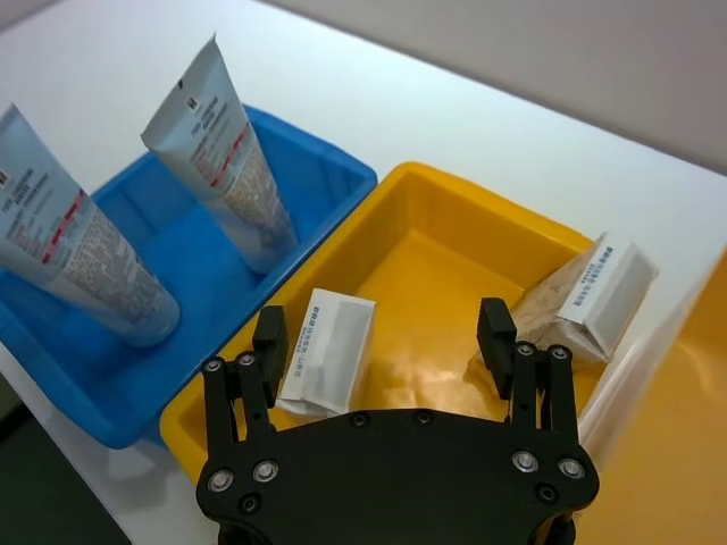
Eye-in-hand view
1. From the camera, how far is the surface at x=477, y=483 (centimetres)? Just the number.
10.4
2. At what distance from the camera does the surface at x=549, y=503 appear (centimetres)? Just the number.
10.3
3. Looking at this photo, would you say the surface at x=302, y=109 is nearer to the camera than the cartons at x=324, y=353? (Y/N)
N.
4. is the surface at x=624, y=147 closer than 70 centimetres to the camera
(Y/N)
Y.
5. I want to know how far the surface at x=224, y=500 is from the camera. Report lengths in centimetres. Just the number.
10.7
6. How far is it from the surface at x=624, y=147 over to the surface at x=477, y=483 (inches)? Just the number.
16.4
